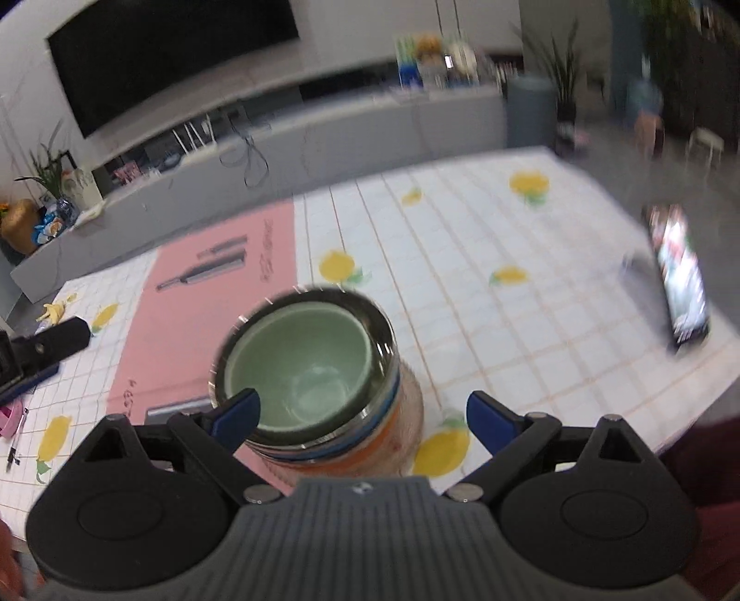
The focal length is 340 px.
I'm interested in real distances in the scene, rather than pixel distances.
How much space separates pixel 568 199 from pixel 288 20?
137.1 centimetres

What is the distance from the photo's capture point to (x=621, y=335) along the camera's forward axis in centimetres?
29.3

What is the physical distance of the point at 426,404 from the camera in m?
0.296

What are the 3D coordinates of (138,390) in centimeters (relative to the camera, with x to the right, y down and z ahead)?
(-28.9, 10.1, 36.6)

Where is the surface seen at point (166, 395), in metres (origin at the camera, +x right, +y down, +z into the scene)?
(-0.234, 0.099, 0.354)

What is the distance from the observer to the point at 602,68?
53.63 inches

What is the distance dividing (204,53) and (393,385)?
5.332 ft

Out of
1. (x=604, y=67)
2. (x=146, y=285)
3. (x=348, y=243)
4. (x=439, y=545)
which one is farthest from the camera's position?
(x=604, y=67)

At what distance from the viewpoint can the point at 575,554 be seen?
36 mm

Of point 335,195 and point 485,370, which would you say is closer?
point 485,370

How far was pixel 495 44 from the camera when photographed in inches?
51.18

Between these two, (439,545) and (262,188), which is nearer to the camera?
(439,545)

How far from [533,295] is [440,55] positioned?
1503mm

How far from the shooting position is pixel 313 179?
4.879 ft

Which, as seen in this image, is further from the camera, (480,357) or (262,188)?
(262,188)

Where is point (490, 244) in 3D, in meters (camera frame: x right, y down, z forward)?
(0.163, -0.087, 0.423)

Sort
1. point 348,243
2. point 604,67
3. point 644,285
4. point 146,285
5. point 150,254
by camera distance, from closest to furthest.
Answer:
point 644,285
point 348,243
point 146,285
point 150,254
point 604,67

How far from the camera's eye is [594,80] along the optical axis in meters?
1.445

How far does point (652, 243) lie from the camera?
264 millimetres

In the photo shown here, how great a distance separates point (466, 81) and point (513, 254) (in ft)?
4.672

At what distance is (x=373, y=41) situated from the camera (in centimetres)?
126.5

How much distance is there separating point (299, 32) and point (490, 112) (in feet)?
3.182

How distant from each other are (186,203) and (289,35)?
905 mm
